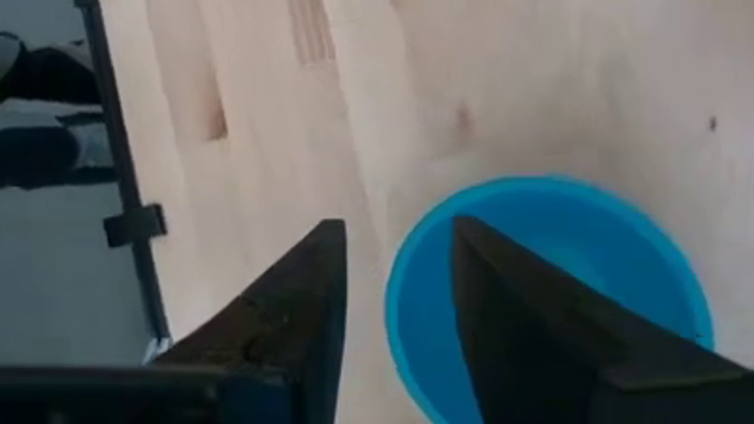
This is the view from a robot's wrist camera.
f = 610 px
The side-to-side move that centers the gripper on the blue bowl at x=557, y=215 is 10.5 cm right.
The camera sees the blue bowl at a depth of 31.6 cm.
